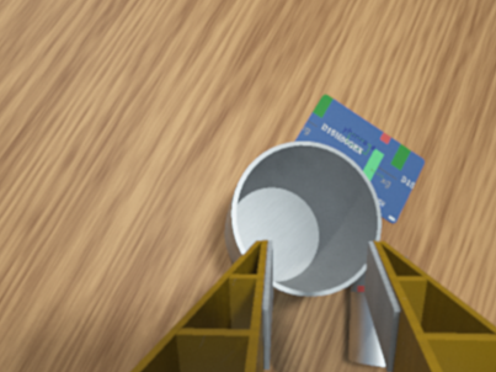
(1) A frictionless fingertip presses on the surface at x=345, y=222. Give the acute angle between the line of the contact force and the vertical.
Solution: About 85°
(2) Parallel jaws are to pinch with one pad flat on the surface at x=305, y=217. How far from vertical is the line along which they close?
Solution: About 1°
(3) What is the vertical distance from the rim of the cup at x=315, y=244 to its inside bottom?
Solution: About 6.7 centimeters
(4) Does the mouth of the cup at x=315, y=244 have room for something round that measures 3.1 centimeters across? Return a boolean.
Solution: True
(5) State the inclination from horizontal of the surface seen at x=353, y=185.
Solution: About 87°
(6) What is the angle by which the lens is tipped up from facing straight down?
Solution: About 17°
